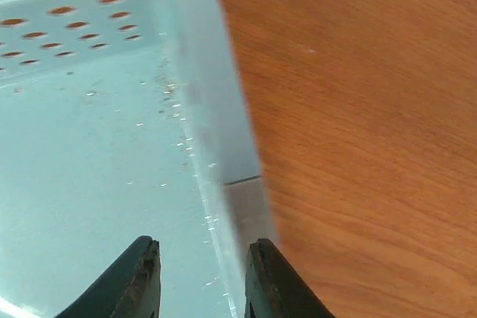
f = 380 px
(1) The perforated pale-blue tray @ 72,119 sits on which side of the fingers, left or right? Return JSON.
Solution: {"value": "left"}
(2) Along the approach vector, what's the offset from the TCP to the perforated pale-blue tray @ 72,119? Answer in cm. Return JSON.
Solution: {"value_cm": 9.1}
